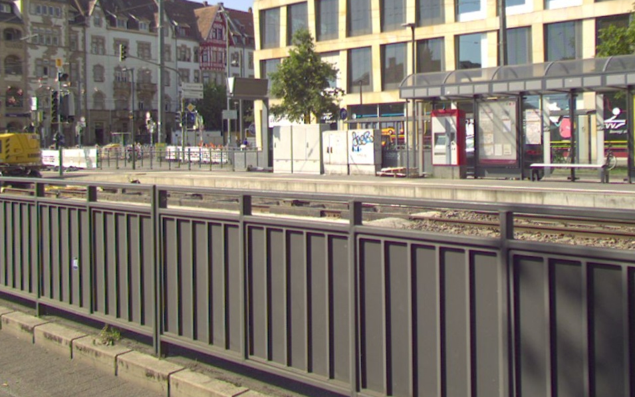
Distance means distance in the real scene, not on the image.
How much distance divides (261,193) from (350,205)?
3913mm

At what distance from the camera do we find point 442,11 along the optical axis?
1549 inches

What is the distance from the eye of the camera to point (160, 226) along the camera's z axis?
904 cm

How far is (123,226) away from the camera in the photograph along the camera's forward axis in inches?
364

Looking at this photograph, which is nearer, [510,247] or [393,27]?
[510,247]

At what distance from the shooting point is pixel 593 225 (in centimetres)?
1178

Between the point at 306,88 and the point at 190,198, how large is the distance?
2000 centimetres

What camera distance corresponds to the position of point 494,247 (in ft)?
31.5

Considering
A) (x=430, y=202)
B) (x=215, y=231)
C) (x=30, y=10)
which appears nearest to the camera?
(x=215, y=231)

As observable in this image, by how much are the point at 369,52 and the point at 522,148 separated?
26.5 meters

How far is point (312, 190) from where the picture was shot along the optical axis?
56.5ft

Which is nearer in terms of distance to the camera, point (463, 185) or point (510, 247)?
point (510, 247)

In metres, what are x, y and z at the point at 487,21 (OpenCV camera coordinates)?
(9.73, -9.81, 37.13)

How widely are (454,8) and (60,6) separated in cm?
5543

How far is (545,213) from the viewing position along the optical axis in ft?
43.4

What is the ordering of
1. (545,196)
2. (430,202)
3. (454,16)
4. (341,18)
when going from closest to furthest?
(545,196), (430,202), (454,16), (341,18)

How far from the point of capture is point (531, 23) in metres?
35.5

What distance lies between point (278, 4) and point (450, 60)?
15.0 metres

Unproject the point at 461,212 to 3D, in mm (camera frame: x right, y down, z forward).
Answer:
(2917, 255, 13520)

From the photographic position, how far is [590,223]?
11.9m

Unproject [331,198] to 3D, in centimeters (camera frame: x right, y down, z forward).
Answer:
(37, -2, 1688)

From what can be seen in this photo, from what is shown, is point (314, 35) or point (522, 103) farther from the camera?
point (314, 35)

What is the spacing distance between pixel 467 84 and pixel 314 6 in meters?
30.8
